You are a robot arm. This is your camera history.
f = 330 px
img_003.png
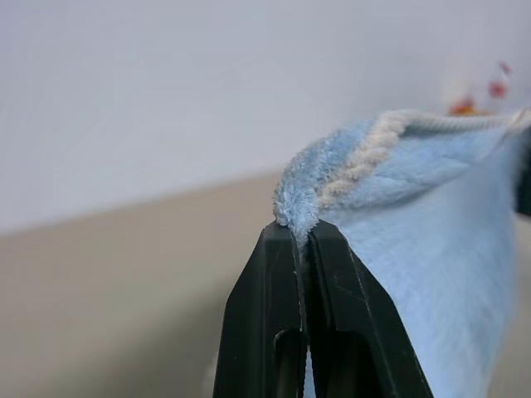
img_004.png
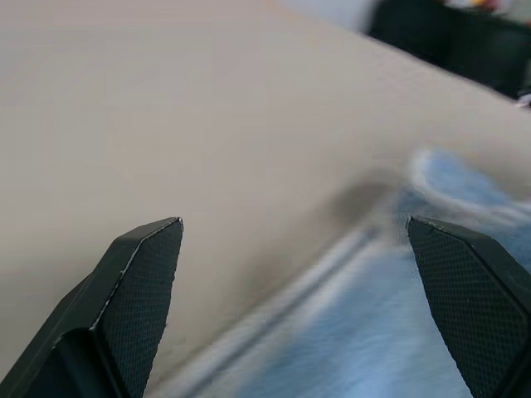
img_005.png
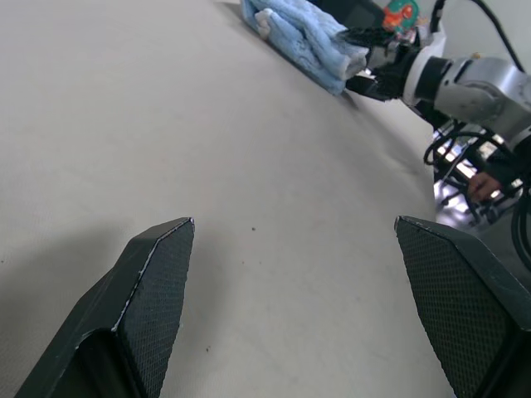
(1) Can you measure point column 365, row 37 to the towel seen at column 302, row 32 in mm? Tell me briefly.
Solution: Close to 72 mm.
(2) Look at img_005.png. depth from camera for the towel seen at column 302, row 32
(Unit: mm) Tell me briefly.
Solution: That's 383 mm.
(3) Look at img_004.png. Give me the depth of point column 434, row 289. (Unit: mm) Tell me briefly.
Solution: The depth is 87 mm.
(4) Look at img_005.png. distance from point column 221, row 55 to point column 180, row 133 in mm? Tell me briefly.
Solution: Best guess: 140 mm.
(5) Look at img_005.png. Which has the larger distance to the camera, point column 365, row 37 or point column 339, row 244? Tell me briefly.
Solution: The more distant is point column 365, row 37.
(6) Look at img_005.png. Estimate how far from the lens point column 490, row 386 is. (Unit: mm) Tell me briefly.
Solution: Somewhere near 62 mm.
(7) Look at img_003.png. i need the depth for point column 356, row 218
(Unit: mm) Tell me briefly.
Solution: Roughly 113 mm.
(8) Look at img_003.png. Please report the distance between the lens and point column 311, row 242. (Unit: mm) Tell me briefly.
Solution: It's roughly 80 mm from the lens.
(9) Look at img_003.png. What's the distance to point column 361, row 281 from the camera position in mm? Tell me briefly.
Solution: I'd estimate 69 mm.
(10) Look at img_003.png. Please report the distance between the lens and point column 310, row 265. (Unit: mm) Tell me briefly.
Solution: That's 78 mm.
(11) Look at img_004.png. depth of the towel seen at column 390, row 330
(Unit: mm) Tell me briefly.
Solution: 142 mm or so.
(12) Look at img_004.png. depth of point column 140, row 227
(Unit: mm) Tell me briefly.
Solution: About 87 mm.
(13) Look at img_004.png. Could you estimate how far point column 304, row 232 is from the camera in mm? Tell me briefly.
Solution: It's about 188 mm away.
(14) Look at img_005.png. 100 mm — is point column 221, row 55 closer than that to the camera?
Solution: no
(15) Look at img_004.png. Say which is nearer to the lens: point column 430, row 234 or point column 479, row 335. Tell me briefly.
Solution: The closer one is point column 479, row 335.
